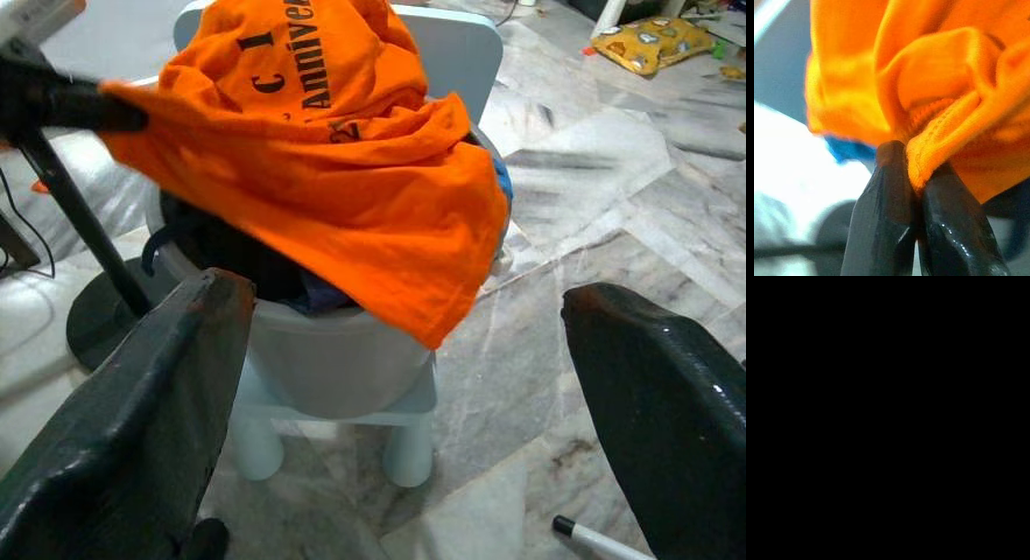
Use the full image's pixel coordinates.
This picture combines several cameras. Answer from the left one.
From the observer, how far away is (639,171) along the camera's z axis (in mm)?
1274

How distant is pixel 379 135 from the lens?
1.094 ft

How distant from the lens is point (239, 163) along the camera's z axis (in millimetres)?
317

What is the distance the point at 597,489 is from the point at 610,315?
2.794ft

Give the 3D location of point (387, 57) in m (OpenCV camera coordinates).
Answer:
(0.012, -0.171, 0.367)

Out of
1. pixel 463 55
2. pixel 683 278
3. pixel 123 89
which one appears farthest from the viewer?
pixel 683 278

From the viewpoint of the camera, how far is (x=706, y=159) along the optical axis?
131.0 cm

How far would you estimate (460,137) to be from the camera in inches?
14.33

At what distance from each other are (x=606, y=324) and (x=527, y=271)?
1018mm

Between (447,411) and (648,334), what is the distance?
0.824 metres

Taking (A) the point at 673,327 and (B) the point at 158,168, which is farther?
(B) the point at 158,168

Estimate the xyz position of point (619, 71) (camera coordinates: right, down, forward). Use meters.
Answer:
(0.829, -0.690, 1.573)

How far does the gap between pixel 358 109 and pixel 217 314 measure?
292 millimetres

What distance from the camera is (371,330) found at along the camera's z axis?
340 mm

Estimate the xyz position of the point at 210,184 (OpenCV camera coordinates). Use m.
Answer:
(-0.110, -0.063, 0.323)

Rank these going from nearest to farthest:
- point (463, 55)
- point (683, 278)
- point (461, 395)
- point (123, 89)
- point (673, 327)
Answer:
point (673, 327)
point (123, 89)
point (463, 55)
point (461, 395)
point (683, 278)

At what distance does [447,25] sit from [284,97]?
0.245 meters

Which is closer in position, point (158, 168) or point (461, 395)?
point (158, 168)

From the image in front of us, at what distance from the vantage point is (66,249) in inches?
42.04

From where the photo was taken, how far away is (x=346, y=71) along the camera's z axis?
0.340 metres

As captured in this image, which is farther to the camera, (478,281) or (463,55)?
(463,55)

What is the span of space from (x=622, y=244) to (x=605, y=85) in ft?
2.280

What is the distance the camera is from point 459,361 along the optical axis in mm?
916
